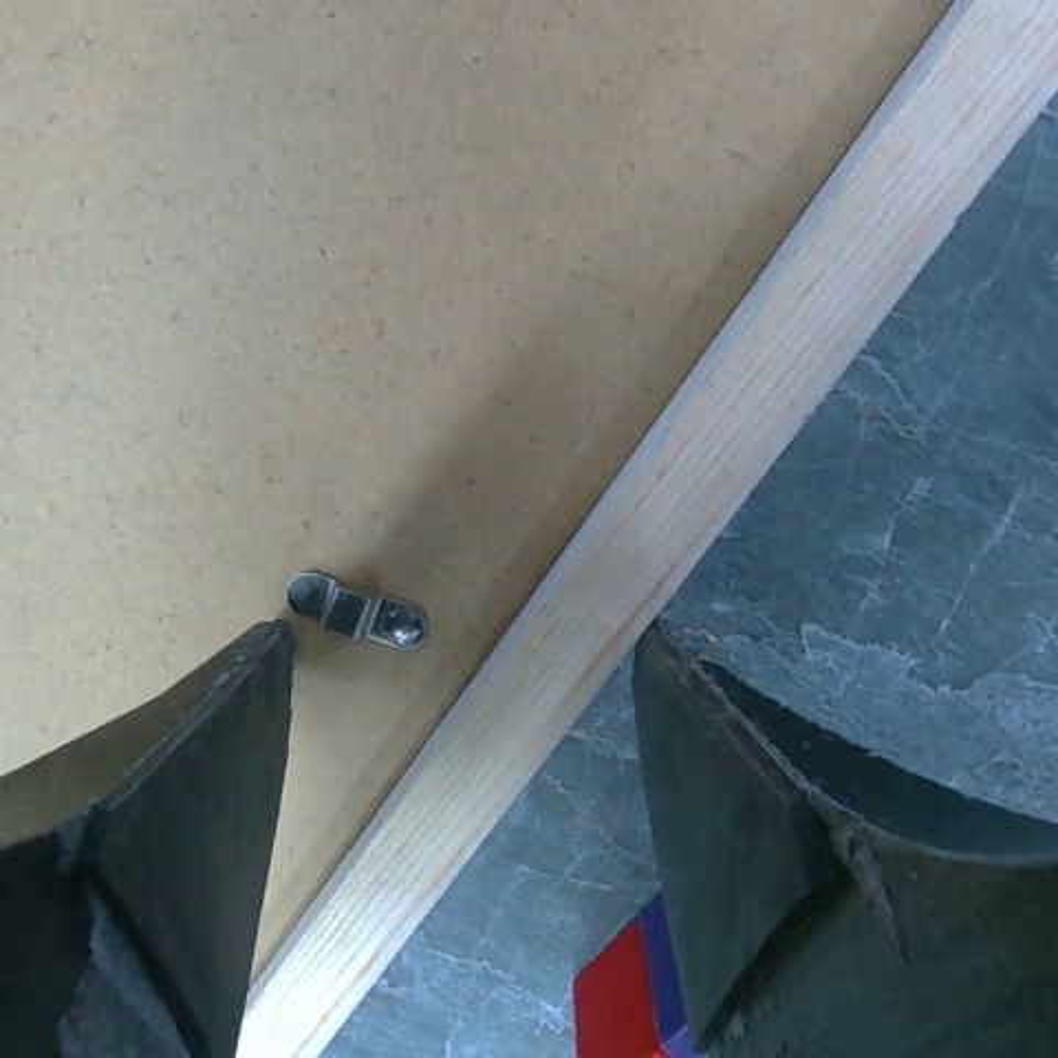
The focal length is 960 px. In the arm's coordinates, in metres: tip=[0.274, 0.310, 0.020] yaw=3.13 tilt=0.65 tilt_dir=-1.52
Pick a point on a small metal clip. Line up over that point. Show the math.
Small metal clip: at (355, 616)
Where the gripper would land: (461, 637)
Gap right in the image ~ -0.016 m
Gap up in the image ~ 0.004 m
Image right, in the arm's axes = (cos(yaw), sin(yaw)) = (cos(3.13), sin(3.13)) = (-1.000, 0.012)
Image up, in the arm's axes = (-sin(yaw), cos(yaw)) = (-0.012, -1.000)
Move = gap right * image right + gap up * image up = -0.016 * (-1.000, 0.012) + 0.004 * (-0.012, -1.000) = (0.016, -0.004) m
New position = tip + move = (0.274, 0.310) + (0.016, -0.004) = (0.290, 0.306) m
Length of the move = sqrt(0.016**2 + (-0.004)**2) = 0.016 m
Lined up before moving (within 0.02 m)? 0.016 < 0.02, so yes
